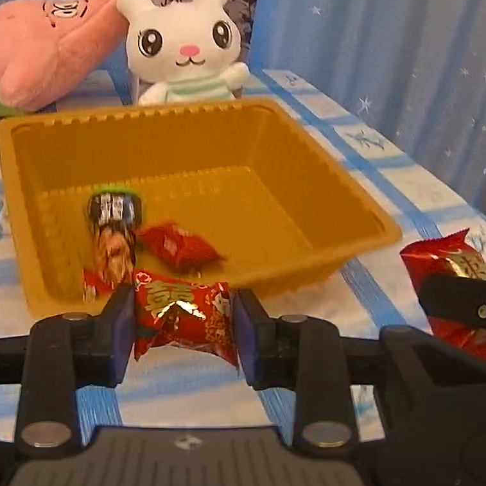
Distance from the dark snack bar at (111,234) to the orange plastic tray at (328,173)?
approximately 19.1 cm

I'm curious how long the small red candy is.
approximately 5.1 cm

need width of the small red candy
approximately 3.1 cm

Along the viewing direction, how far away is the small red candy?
approximately 35.0 cm

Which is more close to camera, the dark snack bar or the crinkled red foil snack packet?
the crinkled red foil snack packet

